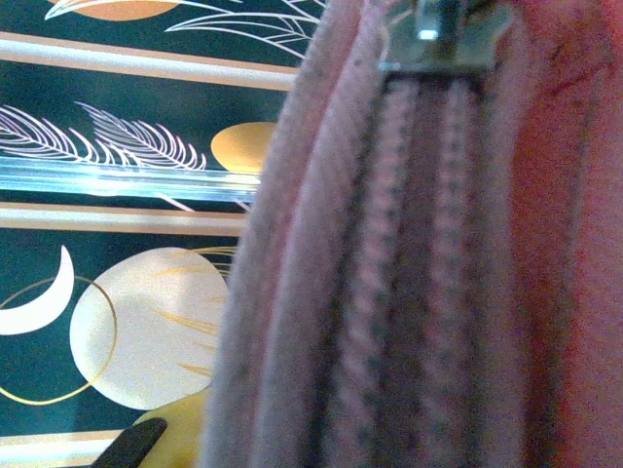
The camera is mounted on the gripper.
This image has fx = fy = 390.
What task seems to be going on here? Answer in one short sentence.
A zipped fabric item seems to be being handled, perhaps to work its zip.
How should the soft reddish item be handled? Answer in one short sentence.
Hold the fabric steady and avoid snagging it while moving any fastening gently.
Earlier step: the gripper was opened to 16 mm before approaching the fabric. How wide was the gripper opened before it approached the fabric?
16 mm
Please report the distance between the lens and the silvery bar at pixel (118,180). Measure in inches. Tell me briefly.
Estimated at 26.6 inches.
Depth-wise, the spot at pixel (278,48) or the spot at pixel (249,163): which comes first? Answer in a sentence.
The closer one is the spot at pixel (278,48).
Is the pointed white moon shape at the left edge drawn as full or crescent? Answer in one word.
Crescent
